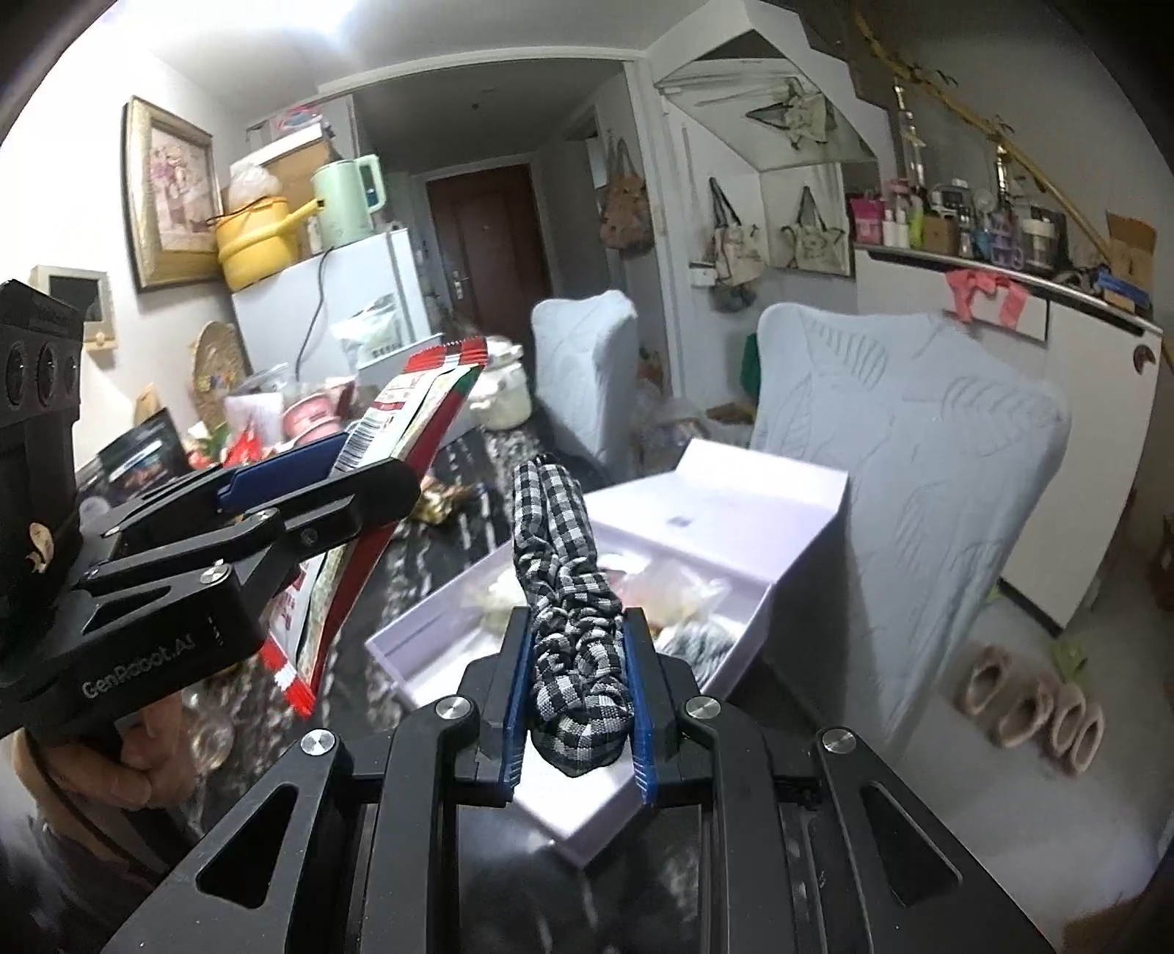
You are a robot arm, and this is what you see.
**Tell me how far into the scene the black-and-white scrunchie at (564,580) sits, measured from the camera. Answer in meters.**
Looks like 0.114 meters.

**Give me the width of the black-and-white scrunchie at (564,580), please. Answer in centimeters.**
Probably around 2.3 centimeters.

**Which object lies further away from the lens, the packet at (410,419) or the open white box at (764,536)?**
The open white box, it's more distant.

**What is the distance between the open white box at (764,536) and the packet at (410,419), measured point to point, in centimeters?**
Somewhere around 32.4 centimeters.

